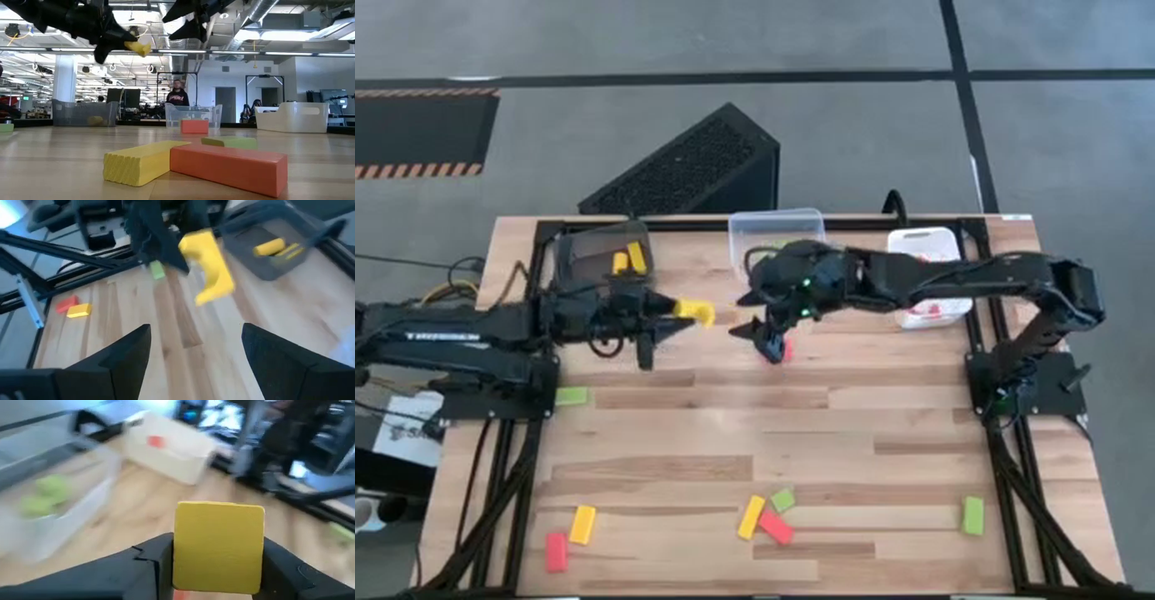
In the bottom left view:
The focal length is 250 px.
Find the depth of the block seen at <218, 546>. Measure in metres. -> Estimated at 0.079 metres.
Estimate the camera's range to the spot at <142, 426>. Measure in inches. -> Looks like 24.3 inches.
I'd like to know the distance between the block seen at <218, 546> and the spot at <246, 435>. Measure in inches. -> My estimate is 4.2 inches.
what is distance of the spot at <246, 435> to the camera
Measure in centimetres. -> About 16.4 centimetres.
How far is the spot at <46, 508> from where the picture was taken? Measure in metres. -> Somewhere near 0.337 metres.
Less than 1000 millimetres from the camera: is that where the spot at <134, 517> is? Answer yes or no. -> yes
